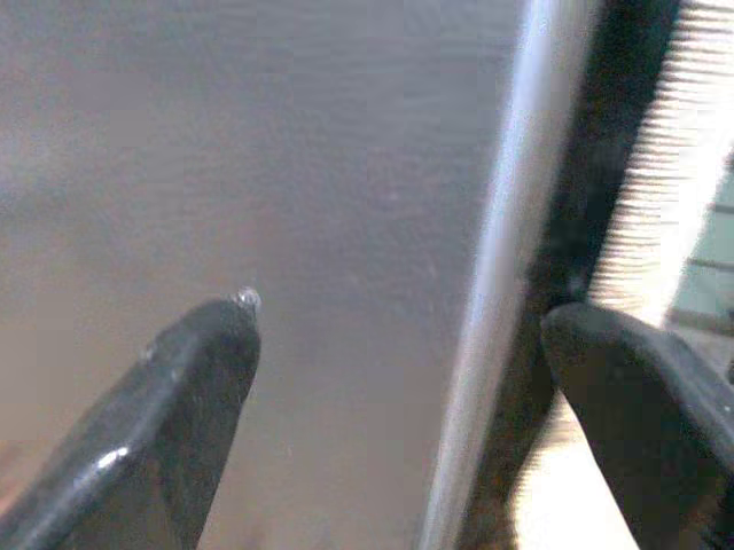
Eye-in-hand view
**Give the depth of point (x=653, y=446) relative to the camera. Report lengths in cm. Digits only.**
6.7

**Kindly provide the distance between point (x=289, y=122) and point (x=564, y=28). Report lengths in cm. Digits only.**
6.5

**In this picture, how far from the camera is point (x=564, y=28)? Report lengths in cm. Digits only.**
9.1

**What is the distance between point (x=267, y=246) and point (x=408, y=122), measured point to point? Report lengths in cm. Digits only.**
5.7

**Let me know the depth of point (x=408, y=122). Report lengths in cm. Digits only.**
10.8

